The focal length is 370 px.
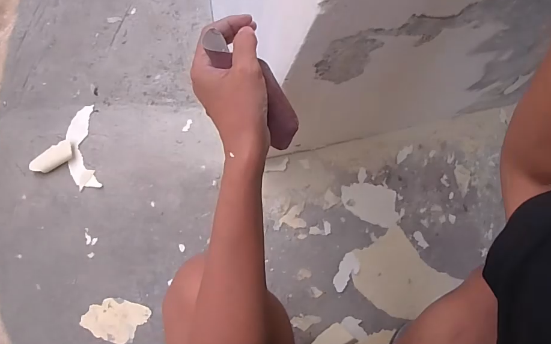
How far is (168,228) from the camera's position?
68.2 centimetres

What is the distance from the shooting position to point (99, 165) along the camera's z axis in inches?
27.37

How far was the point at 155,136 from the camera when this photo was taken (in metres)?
0.745

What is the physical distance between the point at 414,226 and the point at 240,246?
54.4 centimetres

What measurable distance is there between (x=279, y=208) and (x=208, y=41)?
47.8 cm

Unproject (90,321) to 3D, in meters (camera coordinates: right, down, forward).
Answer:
(-0.360, 0.292, 0.603)

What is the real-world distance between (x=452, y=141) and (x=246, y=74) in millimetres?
698

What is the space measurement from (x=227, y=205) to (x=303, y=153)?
0.458 m

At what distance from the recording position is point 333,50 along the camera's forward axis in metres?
0.380

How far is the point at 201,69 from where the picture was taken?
12.03 inches

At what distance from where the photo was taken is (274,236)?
72.0cm

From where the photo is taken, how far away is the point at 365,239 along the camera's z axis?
0.729 meters

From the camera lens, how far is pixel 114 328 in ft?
1.992

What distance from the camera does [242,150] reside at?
0.298 m

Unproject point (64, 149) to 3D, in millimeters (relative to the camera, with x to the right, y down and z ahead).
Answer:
(-444, -34, 680)

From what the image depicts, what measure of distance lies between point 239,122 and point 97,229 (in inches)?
20.09

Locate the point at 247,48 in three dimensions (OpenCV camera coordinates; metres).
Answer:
(-0.025, -0.100, 0.292)

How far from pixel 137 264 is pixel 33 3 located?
0.790 metres
